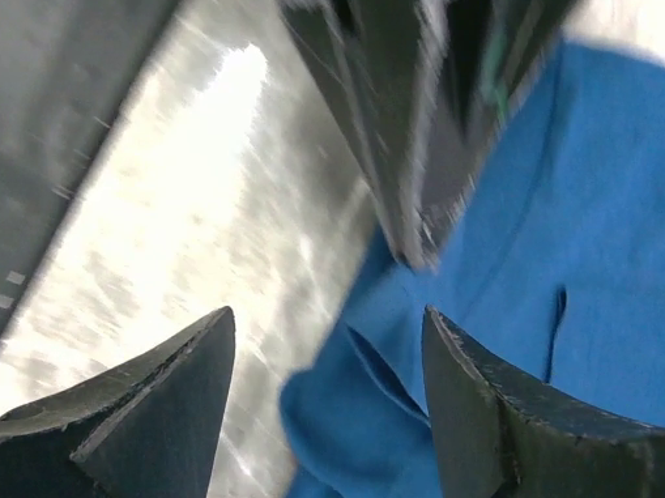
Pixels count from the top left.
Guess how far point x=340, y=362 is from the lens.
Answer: 21.6 cm
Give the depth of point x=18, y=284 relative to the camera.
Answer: 21.5 cm
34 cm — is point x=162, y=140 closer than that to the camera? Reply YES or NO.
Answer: YES
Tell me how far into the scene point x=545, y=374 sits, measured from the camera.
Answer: 23.9 cm
